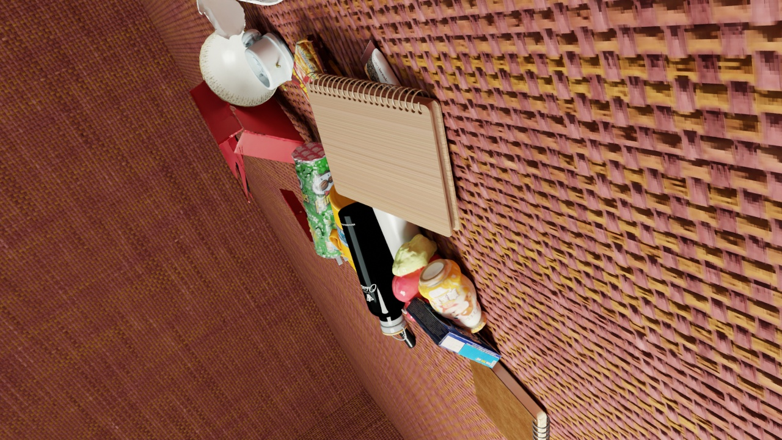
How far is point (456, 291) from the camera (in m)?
0.723
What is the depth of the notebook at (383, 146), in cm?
65.6
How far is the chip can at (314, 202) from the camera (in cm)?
105.8
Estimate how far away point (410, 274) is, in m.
0.773
